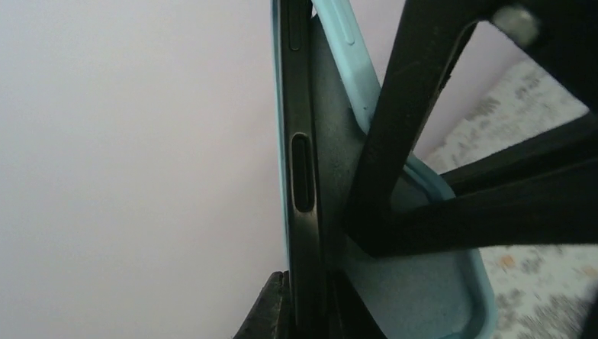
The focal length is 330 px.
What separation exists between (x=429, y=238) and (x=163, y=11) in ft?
1.13

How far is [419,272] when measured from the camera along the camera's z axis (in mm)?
98

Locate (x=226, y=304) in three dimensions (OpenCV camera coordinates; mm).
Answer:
(-99, 184, 452)

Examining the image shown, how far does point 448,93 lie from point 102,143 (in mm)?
487

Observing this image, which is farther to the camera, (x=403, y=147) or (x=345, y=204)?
(x=345, y=204)

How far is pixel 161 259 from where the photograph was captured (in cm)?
39.4

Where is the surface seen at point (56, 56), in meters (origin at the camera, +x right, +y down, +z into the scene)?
(-0.220, -0.103, 0.298)

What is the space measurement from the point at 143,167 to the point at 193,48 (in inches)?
5.43

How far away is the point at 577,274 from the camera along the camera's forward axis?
0.985 ft

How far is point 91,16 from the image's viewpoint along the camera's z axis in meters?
0.30

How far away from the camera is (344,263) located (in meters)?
0.09

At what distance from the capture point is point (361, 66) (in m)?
0.08

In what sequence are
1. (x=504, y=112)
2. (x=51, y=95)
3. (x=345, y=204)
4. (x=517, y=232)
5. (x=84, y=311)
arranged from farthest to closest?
(x=504, y=112)
(x=84, y=311)
(x=51, y=95)
(x=345, y=204)
(x=517, y=232)

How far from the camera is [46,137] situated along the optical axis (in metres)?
0.31

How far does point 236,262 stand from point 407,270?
0.37m

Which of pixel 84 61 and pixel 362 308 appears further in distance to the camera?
pixel 84 61

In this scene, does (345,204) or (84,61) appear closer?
(345,204)

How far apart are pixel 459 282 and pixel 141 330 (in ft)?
1.40

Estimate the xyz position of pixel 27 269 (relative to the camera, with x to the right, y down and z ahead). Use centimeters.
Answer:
(-27.9, 10.2, 33.7)

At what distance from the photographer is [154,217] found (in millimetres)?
377

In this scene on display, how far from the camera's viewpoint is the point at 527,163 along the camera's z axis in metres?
0.08

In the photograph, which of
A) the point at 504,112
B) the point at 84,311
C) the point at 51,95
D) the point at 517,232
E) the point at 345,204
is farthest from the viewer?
the point at 504,112

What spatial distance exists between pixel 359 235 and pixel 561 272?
329 mm
